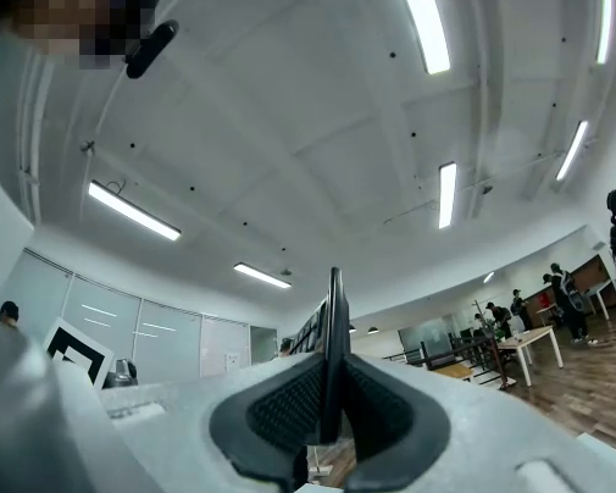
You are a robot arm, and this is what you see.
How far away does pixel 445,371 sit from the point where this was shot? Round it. 2.0 m
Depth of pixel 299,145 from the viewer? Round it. 2.3 m
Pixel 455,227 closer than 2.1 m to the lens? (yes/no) no
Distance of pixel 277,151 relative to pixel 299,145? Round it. 0.3 m
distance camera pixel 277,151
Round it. 2.3 m
